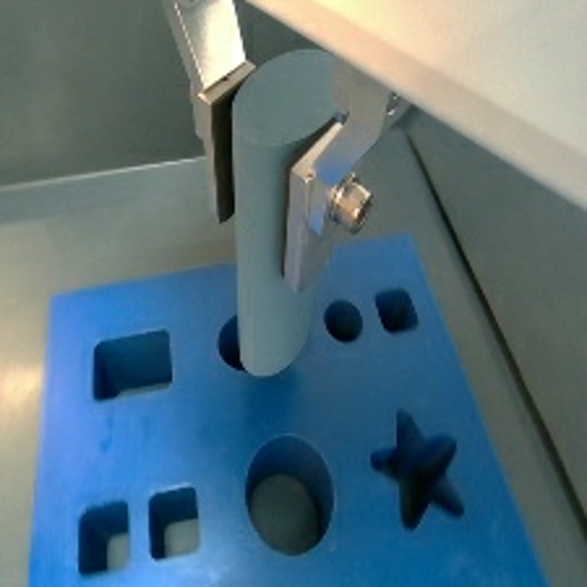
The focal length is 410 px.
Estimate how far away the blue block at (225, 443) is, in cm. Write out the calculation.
Physical size ≈ 22.7 cm
Edges: (43, 443), (486, 443)
Size in the image = 486 - 43 = 443 px
Depth = focal length × physical size / size in the image = 410 × 22.7 / 443 = 21.0 cm
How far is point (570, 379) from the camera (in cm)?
25.1
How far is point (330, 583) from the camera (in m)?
0.18
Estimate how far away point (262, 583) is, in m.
0.18
